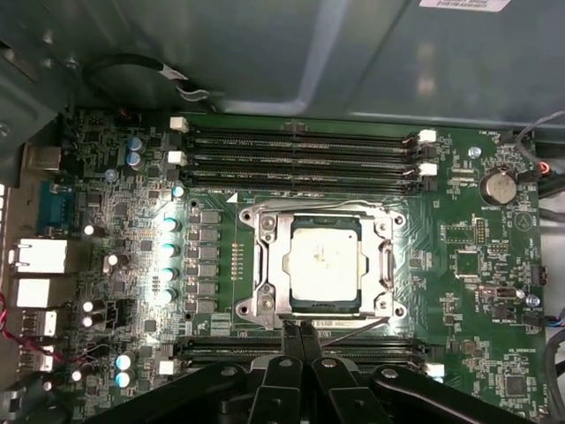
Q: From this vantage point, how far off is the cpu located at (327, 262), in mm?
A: 208 millimetres
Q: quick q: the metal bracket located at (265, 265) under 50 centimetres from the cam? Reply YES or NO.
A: YES
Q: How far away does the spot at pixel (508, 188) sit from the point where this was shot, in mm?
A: 223 millimetres
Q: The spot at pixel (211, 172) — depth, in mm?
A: 216 millimetres
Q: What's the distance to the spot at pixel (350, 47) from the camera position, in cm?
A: 15.0 centimetres
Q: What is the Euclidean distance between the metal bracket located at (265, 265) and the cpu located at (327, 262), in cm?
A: 3.7 centimetres
